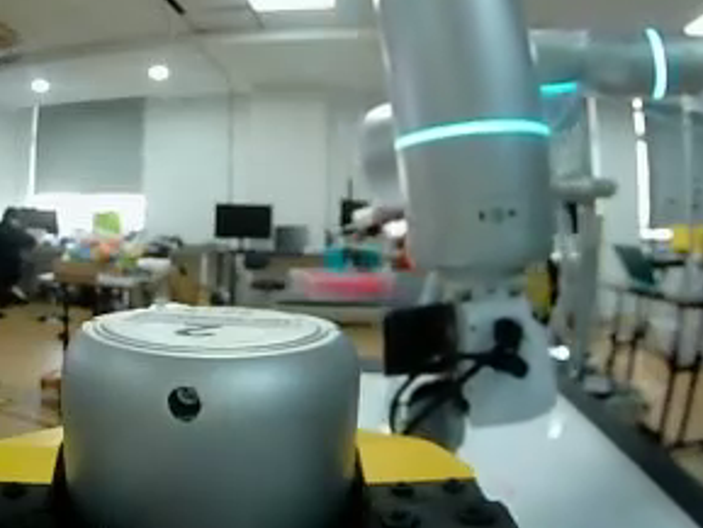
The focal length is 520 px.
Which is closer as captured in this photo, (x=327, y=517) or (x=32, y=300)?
(x=327, y=517)

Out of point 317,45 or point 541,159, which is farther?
point 317,45

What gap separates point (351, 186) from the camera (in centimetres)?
494.1

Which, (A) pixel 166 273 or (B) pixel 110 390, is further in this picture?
(A) pixel 166 273

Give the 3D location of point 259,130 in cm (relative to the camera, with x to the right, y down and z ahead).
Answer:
(-88.7, -131.6, 489.8)

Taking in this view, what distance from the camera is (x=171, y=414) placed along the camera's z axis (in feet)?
0.221

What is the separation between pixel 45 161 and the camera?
4817mm

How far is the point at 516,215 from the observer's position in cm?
28.2

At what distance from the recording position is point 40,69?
3916 millimetres

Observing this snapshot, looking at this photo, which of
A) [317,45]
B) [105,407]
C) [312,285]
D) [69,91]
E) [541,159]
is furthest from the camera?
[69,91]

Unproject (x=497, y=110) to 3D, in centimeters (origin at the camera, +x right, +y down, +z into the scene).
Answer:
(8.5, -8.2, 27.5)

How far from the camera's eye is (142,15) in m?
3.381

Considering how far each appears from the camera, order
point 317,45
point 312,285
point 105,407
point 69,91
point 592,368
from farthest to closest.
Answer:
1. point 69,91
2. point 317,45
3. point 592,368
4. point 312,285
5. point 105,407

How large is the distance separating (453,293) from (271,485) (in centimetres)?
24.4

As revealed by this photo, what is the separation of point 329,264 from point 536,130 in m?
1.871

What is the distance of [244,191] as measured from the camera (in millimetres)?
4919

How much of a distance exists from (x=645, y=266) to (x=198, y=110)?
4266mm

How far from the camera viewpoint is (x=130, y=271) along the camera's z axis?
226.3 cm

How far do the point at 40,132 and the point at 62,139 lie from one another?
31.8 centimetres

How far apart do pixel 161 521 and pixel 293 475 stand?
0.82 inches

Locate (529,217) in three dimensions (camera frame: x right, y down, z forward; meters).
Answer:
(0.103, -0.024, 0.285)

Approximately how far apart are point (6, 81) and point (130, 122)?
1.412m

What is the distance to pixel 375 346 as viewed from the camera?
158.46 inches
